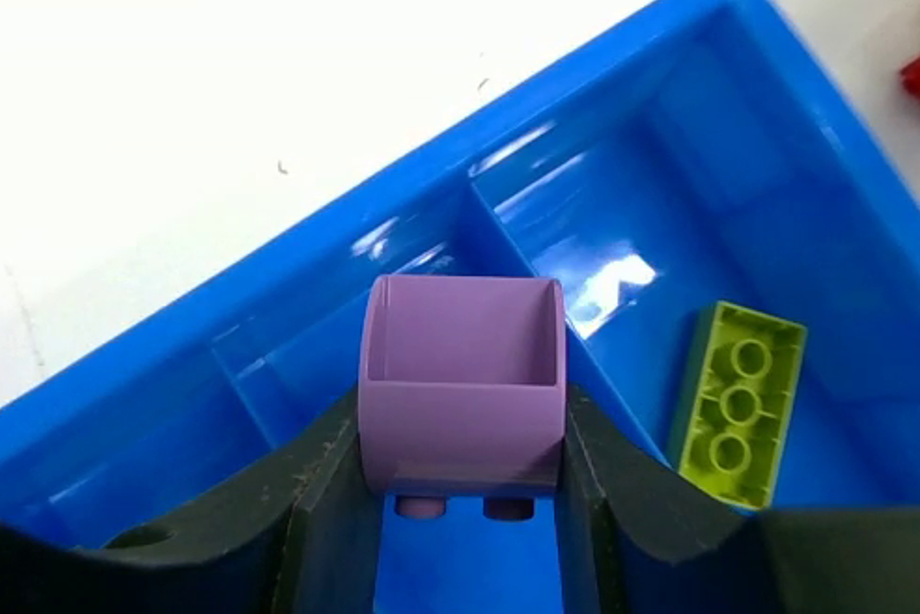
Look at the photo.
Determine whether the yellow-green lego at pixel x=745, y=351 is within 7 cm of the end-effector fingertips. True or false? False.
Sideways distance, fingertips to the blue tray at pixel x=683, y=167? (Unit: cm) Right by 7.2 cm.
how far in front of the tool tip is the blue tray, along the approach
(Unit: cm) About 12.2 cm.
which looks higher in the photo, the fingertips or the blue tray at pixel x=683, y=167 The blue tray at pixel x=683, y=167.
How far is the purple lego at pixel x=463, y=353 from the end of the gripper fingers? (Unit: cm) About 2.2 cm.
